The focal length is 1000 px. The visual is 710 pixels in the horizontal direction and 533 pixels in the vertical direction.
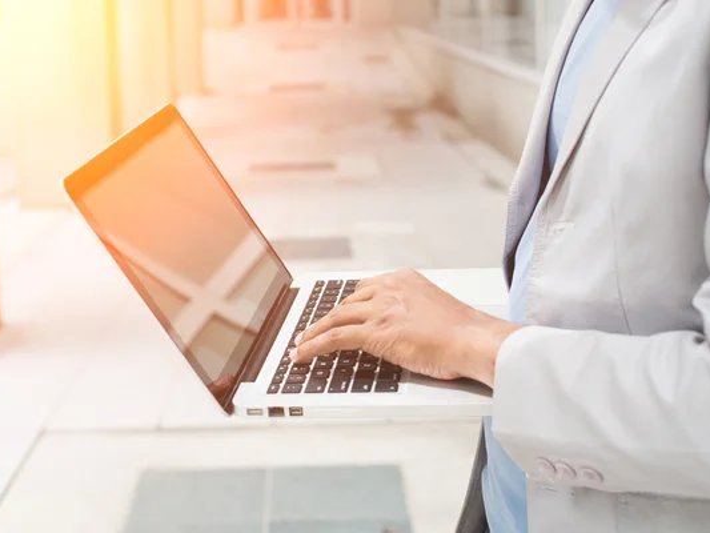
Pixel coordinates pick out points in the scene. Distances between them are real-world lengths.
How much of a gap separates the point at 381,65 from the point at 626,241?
981cm

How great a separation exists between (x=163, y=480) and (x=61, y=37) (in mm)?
3307

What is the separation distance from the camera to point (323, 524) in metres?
1.95

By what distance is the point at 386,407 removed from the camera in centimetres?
74

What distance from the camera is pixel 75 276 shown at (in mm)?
3772

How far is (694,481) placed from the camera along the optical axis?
1.97 feet

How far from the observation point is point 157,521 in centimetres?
197

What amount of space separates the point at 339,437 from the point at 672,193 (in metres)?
1.81

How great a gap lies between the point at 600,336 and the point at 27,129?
4.74 metres

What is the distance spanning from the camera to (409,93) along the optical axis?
9182 millimetres

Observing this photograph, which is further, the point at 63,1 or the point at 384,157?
the point at 384,157

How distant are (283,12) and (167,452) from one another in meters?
9.57

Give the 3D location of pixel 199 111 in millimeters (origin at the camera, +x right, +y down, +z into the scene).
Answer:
(-1338, -1333, 8580)

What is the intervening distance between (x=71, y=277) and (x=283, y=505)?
201 cm

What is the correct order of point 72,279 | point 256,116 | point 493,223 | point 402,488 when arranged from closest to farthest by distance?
point 402,488 < point 72,279 < point 493,223 < point 256,116

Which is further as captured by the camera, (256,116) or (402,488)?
(256,116)

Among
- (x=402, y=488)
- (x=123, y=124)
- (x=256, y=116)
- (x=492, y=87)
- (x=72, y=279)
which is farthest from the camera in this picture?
(x=256, y=116)

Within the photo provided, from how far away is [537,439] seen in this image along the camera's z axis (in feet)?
2.09

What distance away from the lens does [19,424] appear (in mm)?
2454

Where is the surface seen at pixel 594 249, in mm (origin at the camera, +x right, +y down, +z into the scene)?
(156, -11, 645)

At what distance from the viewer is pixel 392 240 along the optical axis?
13.8 ft

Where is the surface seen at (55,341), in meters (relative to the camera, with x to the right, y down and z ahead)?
(-0.91, 0.23, 3.05)

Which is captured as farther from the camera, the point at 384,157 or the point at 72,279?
the point at 384,157
